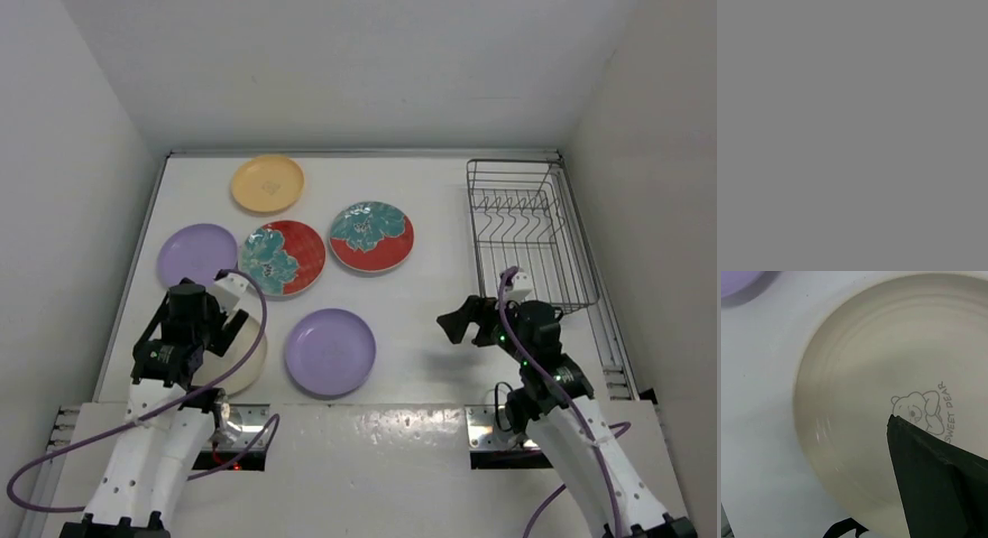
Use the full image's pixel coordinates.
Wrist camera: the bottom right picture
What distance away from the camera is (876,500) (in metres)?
0.256

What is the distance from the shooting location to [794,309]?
0.249 metres

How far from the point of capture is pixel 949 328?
0.696ft

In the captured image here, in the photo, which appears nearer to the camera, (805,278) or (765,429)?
(805,278)

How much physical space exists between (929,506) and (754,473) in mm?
260

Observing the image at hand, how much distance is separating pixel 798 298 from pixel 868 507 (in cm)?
17.9

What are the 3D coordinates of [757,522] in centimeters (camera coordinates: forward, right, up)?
(34.2, -11.0, -13.4)

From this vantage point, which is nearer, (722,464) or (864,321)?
(864,321)

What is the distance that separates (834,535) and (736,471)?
0.128 meters

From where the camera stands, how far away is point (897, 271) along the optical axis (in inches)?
8.38

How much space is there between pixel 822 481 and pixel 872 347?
11.7 centimetres

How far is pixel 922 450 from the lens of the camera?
108mm

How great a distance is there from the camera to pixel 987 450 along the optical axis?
0.745 feet

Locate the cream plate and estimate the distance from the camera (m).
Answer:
(934, 408), 0.232 m

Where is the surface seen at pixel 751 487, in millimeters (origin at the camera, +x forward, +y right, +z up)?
(331, -113, -91)

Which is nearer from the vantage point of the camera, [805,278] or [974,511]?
[974,511]

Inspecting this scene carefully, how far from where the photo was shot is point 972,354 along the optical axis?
212mm

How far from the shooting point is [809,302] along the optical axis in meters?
0.243
